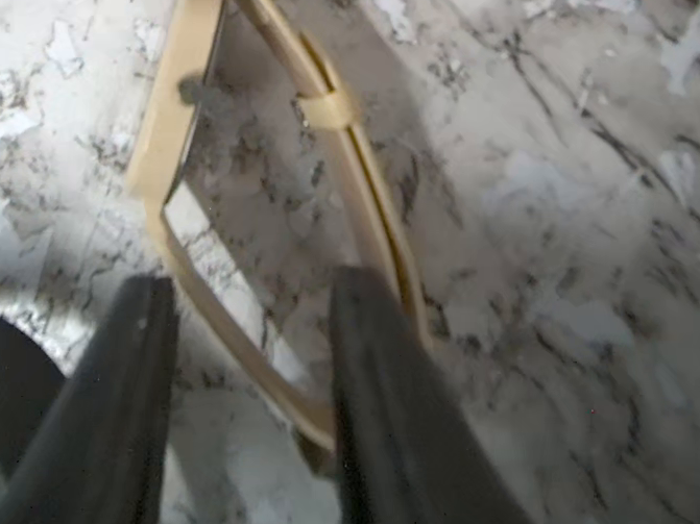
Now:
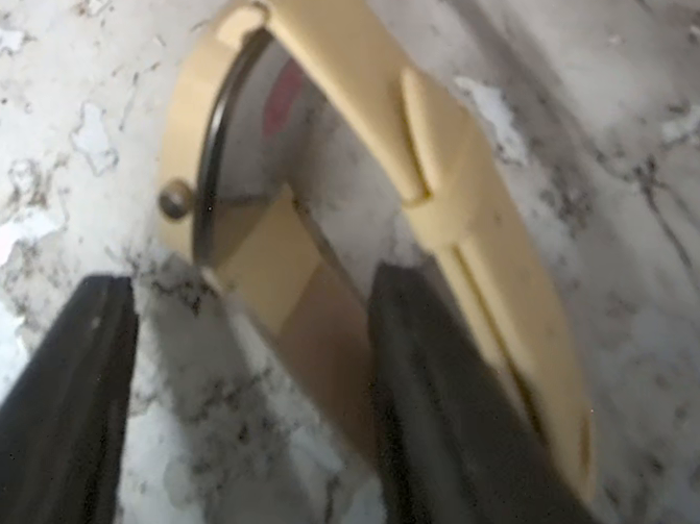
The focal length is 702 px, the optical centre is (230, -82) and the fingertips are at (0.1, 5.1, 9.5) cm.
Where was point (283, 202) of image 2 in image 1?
[217, 90]
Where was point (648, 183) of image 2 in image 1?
[514, 52]
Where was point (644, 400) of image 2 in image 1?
[517, 227]
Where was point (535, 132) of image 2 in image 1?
[422, 18]
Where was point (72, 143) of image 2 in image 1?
[45, 54]
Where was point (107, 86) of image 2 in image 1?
[73, 6]
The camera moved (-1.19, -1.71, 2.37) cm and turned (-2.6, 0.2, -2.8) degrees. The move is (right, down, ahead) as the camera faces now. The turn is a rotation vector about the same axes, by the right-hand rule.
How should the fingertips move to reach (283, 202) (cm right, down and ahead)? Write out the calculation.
In image 1: (217, 90)
Lens distortion: small
Corrected for the turn = (217, 90) rotated by (2.6, -0.2, 2.8) degrees = (207, 56)
Parallax in y = 56 - 202 = -146 px
Pixels from centre = 56 - (-82) = 138 px
Depth = (focal length × move down - pixels from centre × move ahead) / parallax = (702 × (-1.71) - 138 × 2.37) / (-146) = (-1200.42 - 327.06) / (-146) = -1527.48 / (-146) = 10.5 cm
Right of the camera ≈ 0.8 cm
Down from the camera ≈ 4.0 cm
From the fingertips = (right, down, depth) - fingertips = (0.8, 4.0, 10.5) - (0.1, 5.1, 9.5) = (0.7, -1.1, 1.0) cm
Between the fingers? maybe
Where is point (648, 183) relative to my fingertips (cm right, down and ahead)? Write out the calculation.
In image 1: (514, 52)
Lens distortion: small
Corrected for the turn = (514, 52) rotated by (2.6, -0.2, 2.8) degrees = (503, 33)
Parallax in y = 33 - 183 = -150 px
Pixels from centre = 33 - (-82) = 115 px
Depth = (focal length × move down - pixels from centre × move ahead) / parallax = (702 × (-1.71) - 115 × 2.37) / (-150) = (-1200.42 - 272.55) / (-150) = -1472.97 / (-150) = 9.8 cm
Right of the camera ≈ 5.8 cm
Down from the camera ≈ 3.5 cm
From the fingertips = (right, down, depth) - fingertips = (5.8, 3.5, 9.8) - (0.1, 5.1, 9.5) = (5.7, -1.6, 0.3) cm
Between the fingers? no
